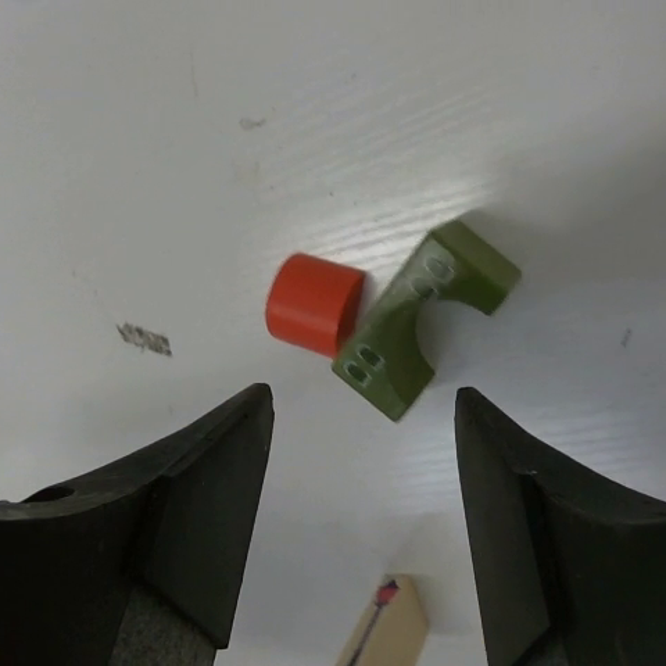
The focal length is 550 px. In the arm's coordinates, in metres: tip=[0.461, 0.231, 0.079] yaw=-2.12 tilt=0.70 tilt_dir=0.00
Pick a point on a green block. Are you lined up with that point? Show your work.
Green block: pixel (451, 267)
Going straight down, the gripper lands at: (413, 355)
Gap right in the picture ≈ 0.016 m
Gap up in the picture ≈ 0.033 m
Picture right, in the arm's axes = (cos(yaw), sin(yaw)) = (cos(-2.12), sin(-2.12)) = (-0.522, -0.853)
Picture up, in the arm's axes = (-sin(yaw), cos(yaw)) = (0.853, -0.522)
Move = gap right × picture right + gap up × picture up = 0.016 × (-0.522, -0.853) + 0.033 × (0.853, -0.522) = (0.020, -0.031) m
Goal = tip + move = (0.461, 0.231) + (0.020, -0.031) = (0.481, 0.200) m
Length of the move = √(0.020² + (-0.031)²) = 0.037 m
Lined up (within 0.02 m)? 0.037 ≥ 0.02, so no
